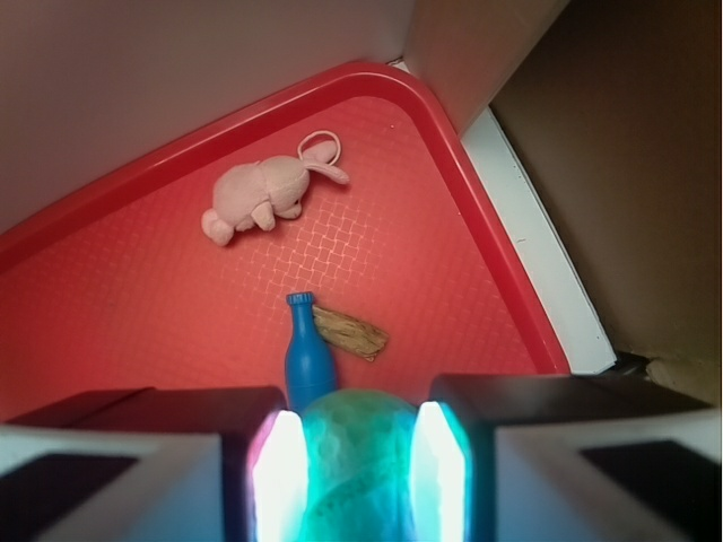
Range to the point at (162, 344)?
About 0.253 m
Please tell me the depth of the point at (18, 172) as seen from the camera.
About 0.203 m
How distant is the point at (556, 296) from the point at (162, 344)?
About 0.283 m
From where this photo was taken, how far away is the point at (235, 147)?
About 0.260 m
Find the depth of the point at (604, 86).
About 0.175 m
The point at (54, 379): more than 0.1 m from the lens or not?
Yes
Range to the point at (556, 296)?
About 0.268 m
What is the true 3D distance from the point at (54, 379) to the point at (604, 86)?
About 0.384 m
